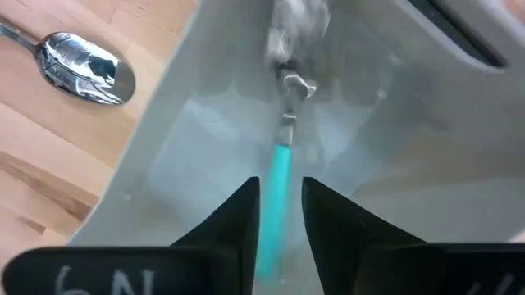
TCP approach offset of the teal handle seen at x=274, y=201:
2 inches
